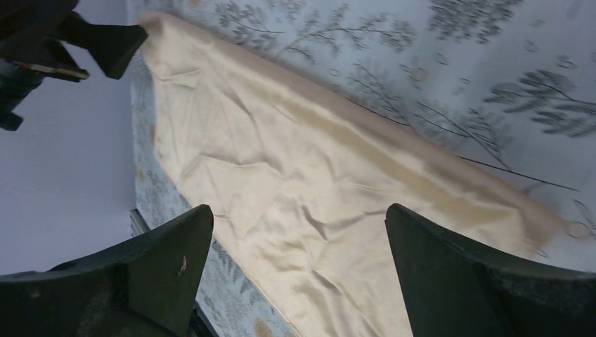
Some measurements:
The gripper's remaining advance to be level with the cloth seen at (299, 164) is 3.6 in.
